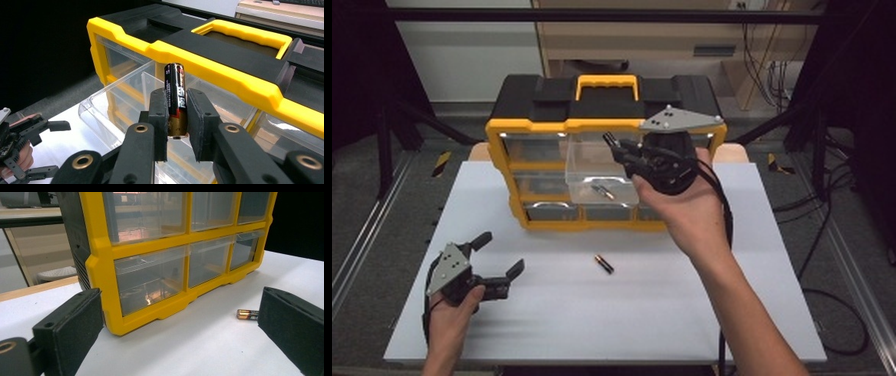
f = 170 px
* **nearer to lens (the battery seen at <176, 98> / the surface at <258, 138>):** battery seen at <176, 98>
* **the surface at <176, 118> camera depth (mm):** 95
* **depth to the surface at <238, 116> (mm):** 167
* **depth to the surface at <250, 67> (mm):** 149
